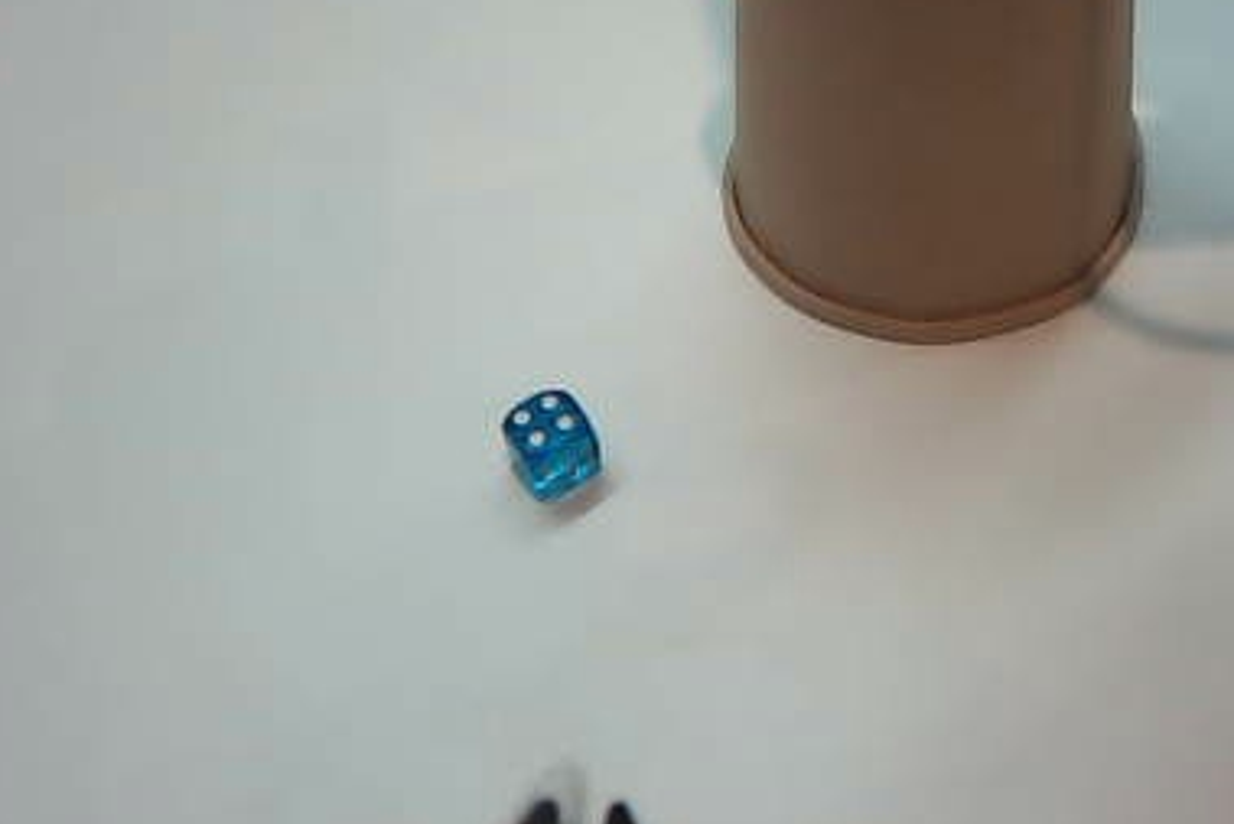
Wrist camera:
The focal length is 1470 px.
**Question:** If the robot finishes with the blue cube located at x=555, y=444 and moves on to the cup, is its sideways motion in the image to the right or left?
**Answer:** right

**Question:** Is the cup the wrong answer to 'which is more to the left in this image, the cup or the blue cube located at x=555, y=444?'
**Answer:** yes

**Question:** Suppose a life-size photo of the blue cube located at x=555, y=444 is scaled to the real-world size of the cup. Does it get reduced?
**Answer:** no

**Question:** If a horizontal line sweeps up the photo from its bottom edge, which would it touch first, the cup or the blue cube located at x=555, y=444?
**Answer:** the blue cube

**Question:** If you read the image row by row starting at the bottom edge, which of the blue cube located at x=555, y=444 or the cup comes up first?
**Answer:** the blue cube

**Question:** Scanned at equal distance, which of the cup or the blue cube located at x=555, y=444 would fill more pixels of a time-of-flight sensor's image?
**Answer:** the cup

